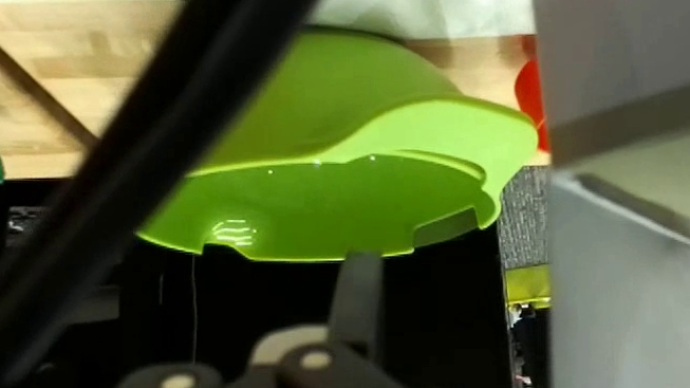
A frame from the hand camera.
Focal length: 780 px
The camera's distance to the spot at column 608, row 192 comes out to 5 inches.
The depth of the spot at column 54, row 6 is 15 inches.
Along the camera's viewing axis, the spot at column 491, row 144 is 12 inches out.
The z-distance from the camera to the spot at column 633, row 70 is 4 inches.
The spot at column 625, row 177 is at a depth of 5 inches.
The distance between the lens and the spot at column 120, row 18 is 15 inches.
Relative to the camera, the spot at column 117, row 299 sits at a depth of 58 inches.
